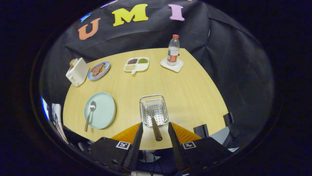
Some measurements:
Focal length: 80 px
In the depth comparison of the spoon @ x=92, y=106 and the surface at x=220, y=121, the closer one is the surface at x=220, y=121.
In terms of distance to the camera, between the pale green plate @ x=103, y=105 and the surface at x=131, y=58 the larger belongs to the surface at x=131, y=58.
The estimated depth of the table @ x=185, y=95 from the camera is 34 cm.
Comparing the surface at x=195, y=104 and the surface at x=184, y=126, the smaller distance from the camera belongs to the surface at x=184, y=126.
